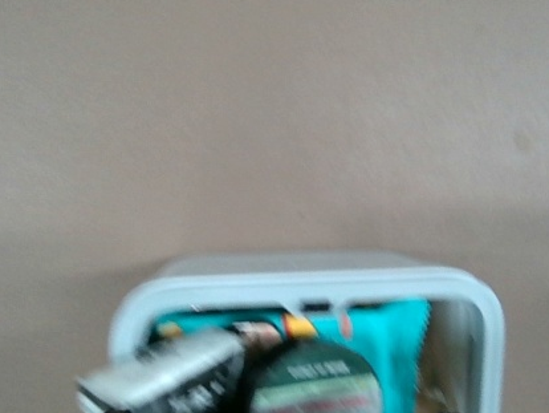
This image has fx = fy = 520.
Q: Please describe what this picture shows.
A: A pale grey bin holding a teal wrapper, a dark-green rounded item and other packaging is seen against a plain brownish surface.
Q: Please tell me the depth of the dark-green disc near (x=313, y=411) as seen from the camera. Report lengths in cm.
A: 18.0
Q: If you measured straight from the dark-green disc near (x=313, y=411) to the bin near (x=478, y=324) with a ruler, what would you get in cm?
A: 7.5
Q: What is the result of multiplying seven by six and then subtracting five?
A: Thirty-seven
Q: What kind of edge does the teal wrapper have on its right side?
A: A jagged, serrated edge
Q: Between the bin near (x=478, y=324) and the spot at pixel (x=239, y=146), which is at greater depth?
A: spot at pixel (x=239, y=146)
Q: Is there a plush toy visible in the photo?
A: No, there is no plush toy visible.
